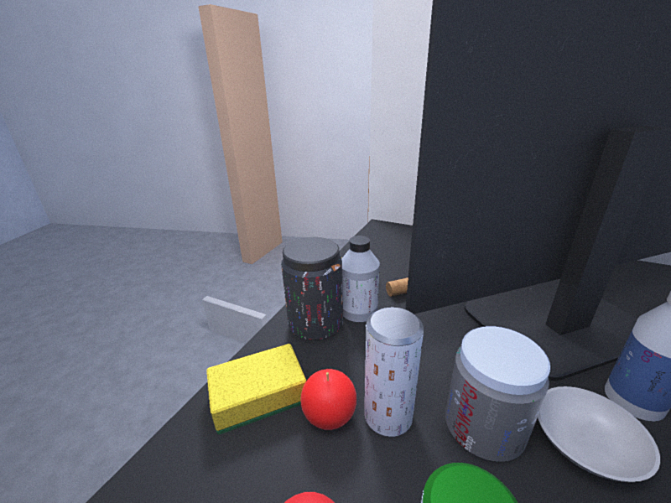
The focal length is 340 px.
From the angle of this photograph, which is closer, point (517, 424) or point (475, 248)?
point (517, 424)

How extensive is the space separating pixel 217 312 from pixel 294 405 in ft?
4.914

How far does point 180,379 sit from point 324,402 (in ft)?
4.913

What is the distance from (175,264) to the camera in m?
2.557

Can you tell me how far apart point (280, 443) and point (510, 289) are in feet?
1.086

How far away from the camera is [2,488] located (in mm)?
1175

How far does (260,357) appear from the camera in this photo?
1.353 ft

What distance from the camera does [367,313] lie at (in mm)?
519

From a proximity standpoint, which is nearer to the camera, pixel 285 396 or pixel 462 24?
pixel 462 24

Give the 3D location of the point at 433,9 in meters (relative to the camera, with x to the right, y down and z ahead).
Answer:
(0.077, -0.189, 0.265)

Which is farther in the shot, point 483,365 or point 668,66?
point 668,66

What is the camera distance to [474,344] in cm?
32.4

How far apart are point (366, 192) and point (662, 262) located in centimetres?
208.6

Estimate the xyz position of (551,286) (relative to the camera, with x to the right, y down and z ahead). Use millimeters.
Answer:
(369, 59, 579)

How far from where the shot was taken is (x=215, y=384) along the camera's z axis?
0.378 meters

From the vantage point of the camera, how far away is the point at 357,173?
2.591 m

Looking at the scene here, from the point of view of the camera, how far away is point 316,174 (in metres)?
2.654
